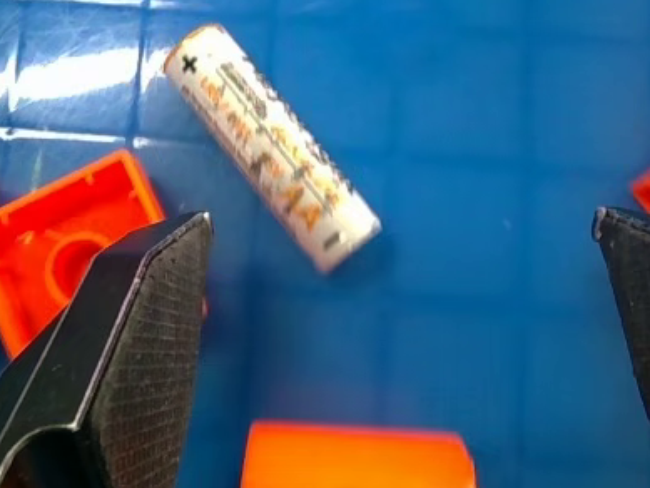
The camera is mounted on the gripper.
**Give me the depth of the battery located at (284, 164). Roughly is fine.**
11 cm

**Can u tell how long the battery located at (284, 164) is
Roughly is fine.**
5 cm

